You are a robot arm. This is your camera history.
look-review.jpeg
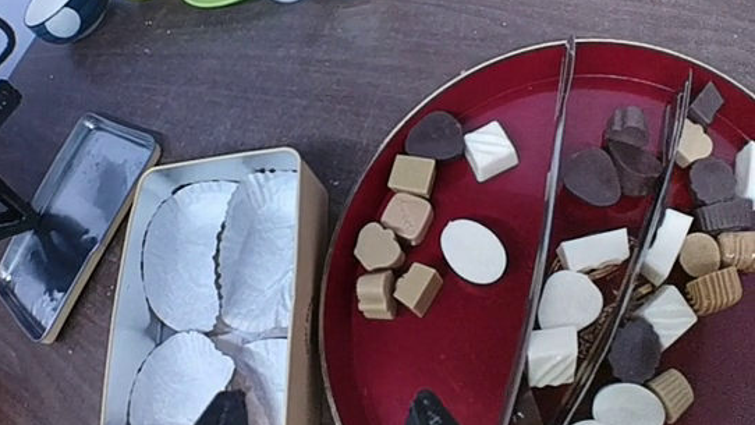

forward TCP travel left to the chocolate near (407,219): 16.1 cm
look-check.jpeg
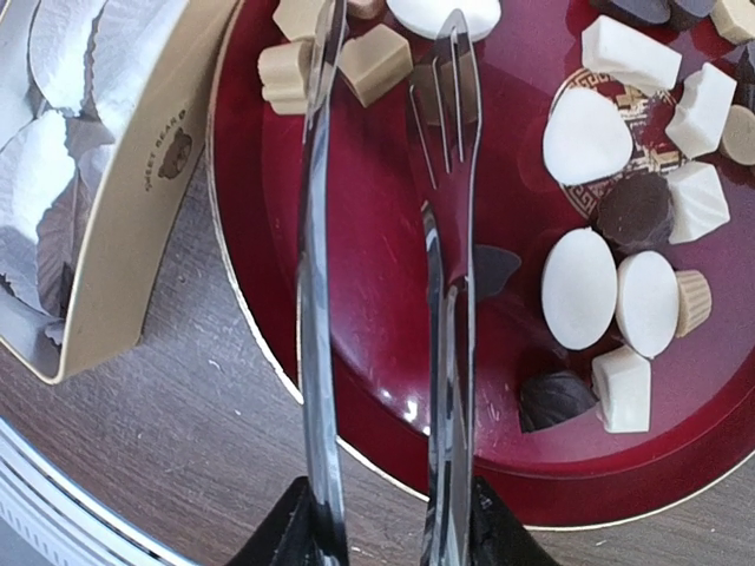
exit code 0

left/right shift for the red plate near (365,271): 0.8 cm left
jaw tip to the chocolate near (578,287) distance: 8.7 cm
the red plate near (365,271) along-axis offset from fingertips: 7.0 cm
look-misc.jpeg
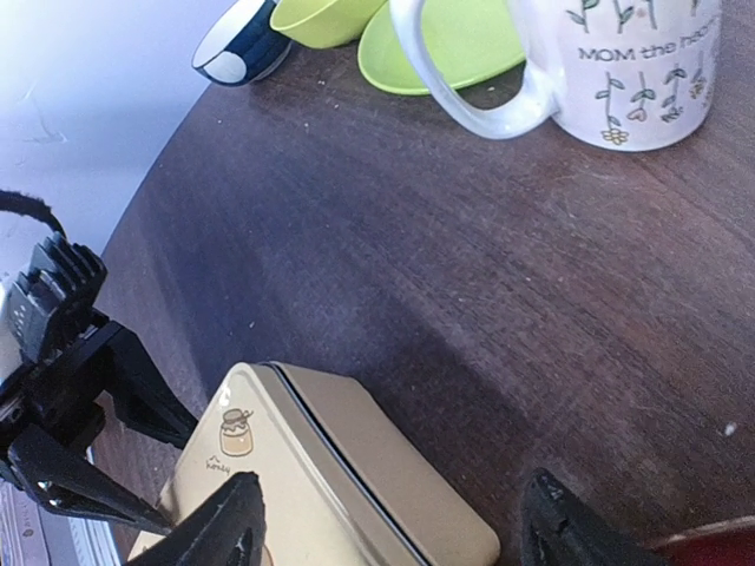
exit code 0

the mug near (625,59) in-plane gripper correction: 7.7 cm right, 11.2 cm up
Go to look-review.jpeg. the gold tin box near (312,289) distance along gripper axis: 13.6 cm
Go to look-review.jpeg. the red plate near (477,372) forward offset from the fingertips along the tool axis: 9.1 cm
